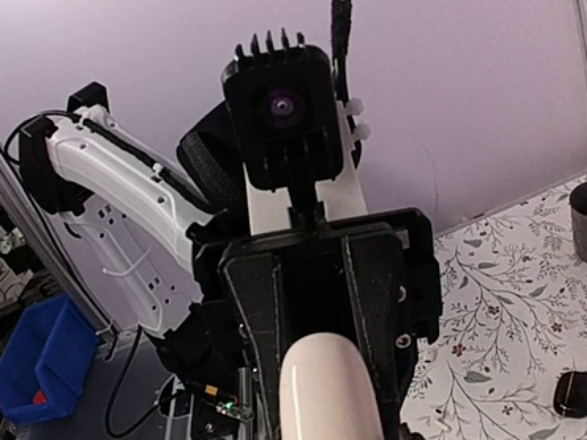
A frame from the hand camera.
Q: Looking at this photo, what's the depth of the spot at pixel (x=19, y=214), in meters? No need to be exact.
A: The spot at pixel (x=19, y=214) sits about 0.69 m away.
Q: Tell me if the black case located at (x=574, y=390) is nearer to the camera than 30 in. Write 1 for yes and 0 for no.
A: 1
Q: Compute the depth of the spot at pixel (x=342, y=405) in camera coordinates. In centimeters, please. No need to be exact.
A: Roughly 9 cm.
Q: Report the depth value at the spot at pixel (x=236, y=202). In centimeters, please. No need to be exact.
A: Estimated at 26 cm.
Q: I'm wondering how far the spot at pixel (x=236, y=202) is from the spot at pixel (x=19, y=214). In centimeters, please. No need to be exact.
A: Somewhere around 63 cm.
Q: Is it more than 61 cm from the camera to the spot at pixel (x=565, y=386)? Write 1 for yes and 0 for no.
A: 0
